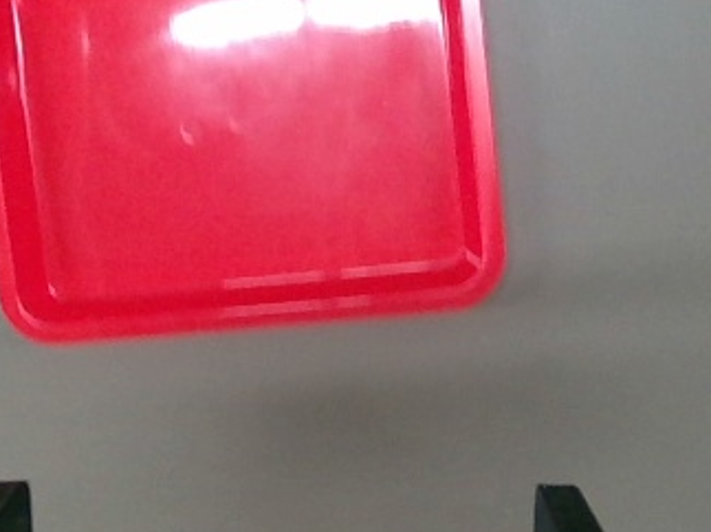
How far is the red tray @ 232,119 laterally from where the fingertips are (millimeters)? Left: 62mm.
Measured only along the gripper's pointing direction, how far away from the fingertips is the red tray @ 232,119 (millimeters)? 411mm.
wrist camera vertical offset from the gripper's centerline to the red tray @ 232,119
Measure in millimeters. Up: 67mm.
